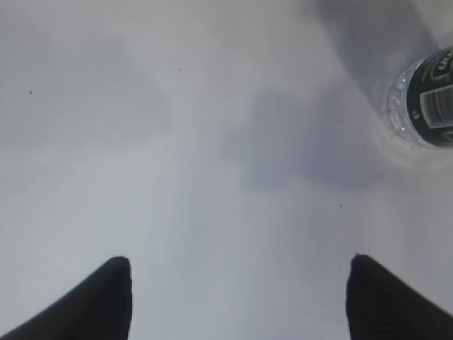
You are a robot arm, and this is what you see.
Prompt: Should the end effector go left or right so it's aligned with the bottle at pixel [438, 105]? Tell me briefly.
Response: The bottle at pixel [438, 105] is positioned to the gripper's right.

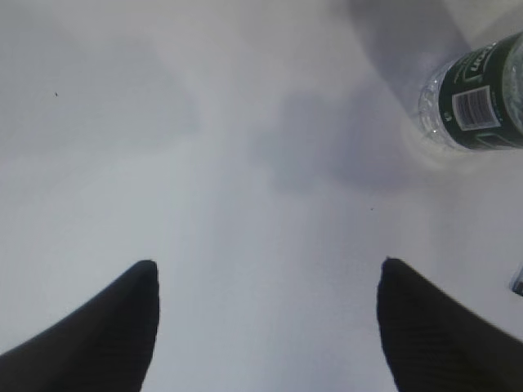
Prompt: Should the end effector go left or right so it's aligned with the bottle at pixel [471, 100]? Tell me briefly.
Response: The bottle at pixel [471, 100] is positioned to the gripper's right.

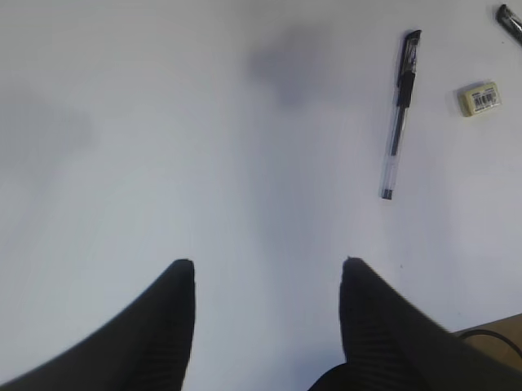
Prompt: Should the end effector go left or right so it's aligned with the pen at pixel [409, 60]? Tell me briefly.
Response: The pen at pixel [409, 60] is positioned to the gripper's right.

